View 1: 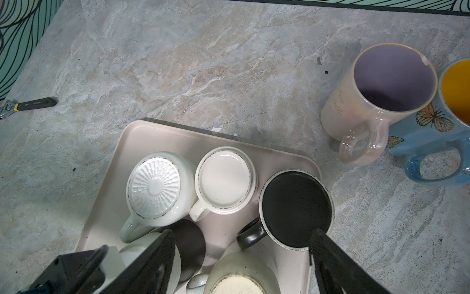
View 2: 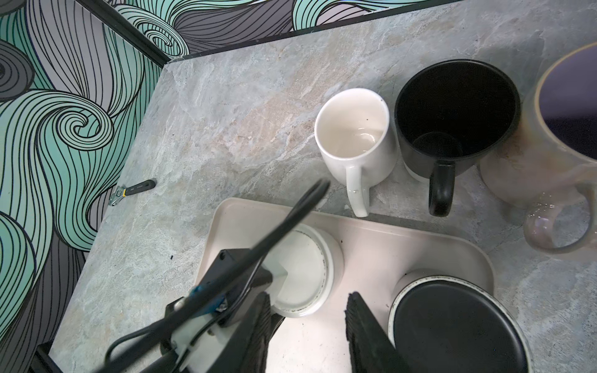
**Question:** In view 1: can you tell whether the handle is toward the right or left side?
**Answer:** right

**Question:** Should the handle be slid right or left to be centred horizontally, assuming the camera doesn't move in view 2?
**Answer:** left

